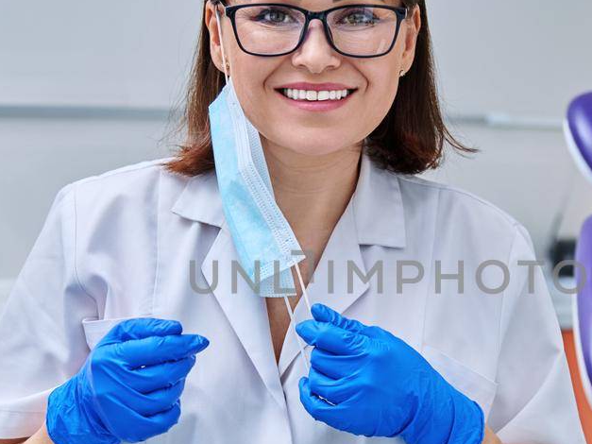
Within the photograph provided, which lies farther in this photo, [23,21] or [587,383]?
[23,21]

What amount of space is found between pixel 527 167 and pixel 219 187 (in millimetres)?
1730

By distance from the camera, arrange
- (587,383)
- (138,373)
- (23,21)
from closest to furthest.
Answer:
(138,373) < (587,383) < (23,21)

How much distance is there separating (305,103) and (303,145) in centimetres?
4

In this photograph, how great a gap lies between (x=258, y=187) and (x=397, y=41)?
198 millimetres

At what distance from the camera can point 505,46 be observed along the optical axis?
9.26 feet

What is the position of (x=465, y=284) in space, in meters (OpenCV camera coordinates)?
(0.18, 0.07, 1.28)

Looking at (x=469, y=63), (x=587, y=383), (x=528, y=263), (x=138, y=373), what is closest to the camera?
(x=138, y=373)

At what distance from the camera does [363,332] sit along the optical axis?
1087 mm

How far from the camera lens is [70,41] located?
2.36 meters

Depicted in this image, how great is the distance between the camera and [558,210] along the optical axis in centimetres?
290

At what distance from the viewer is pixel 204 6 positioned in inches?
50.2

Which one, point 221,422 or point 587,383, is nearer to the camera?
point 221,422

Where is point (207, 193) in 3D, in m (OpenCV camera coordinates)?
(-0.09, -0.03, 1.27)

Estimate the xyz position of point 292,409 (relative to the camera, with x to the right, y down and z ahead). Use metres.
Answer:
(0.00, 0.18, 1.18)

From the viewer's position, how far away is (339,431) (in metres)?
1.16

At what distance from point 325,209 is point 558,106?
1.73m

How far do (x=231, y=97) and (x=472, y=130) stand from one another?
1.62 m

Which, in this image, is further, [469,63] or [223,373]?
[469,63]

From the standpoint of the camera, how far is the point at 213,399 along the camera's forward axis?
3.83 ft

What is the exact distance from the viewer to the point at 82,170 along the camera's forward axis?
2.39m

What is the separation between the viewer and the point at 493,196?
9.22ft

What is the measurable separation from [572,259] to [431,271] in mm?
1590
